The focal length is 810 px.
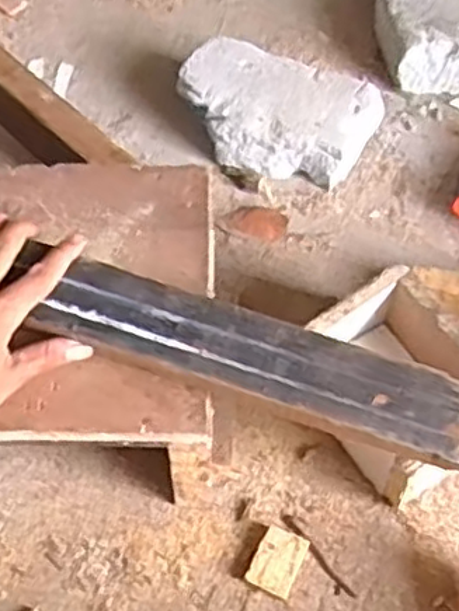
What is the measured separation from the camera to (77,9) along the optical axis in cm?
102.0

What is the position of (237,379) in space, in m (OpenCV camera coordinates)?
(0.005, 0.049, 0.535)

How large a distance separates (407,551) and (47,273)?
407 millimetres

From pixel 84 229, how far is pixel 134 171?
0.06m

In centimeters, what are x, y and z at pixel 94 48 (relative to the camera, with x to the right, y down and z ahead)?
(-16.5, -31.3, 99.6)

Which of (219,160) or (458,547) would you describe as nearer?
(458,547)

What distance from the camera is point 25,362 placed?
534 millimetres

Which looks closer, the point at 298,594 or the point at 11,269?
the point at 11,269

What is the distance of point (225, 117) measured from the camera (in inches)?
34.18

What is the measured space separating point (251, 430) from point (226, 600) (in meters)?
0.16

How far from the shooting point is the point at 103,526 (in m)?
0.73

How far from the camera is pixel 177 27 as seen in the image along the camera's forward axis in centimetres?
101.5

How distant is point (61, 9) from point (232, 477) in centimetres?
63.0

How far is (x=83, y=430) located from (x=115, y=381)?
4.0 centimetres

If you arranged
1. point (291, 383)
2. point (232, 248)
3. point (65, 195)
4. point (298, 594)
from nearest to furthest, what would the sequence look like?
point (291, 383), point (65, 195), point (298, 594), point (232, 248)

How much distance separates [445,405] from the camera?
526mm

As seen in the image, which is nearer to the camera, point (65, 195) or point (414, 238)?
point (65, 195)

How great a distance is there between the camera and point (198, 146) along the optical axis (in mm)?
926

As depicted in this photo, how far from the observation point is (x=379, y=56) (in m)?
0.98

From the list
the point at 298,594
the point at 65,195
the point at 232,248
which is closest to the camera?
the point at 65,195

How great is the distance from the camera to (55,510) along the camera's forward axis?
0.73m

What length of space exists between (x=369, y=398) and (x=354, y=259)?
345 mm

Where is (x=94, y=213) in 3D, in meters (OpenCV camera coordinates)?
(-0.104, -0.071, 0.628)
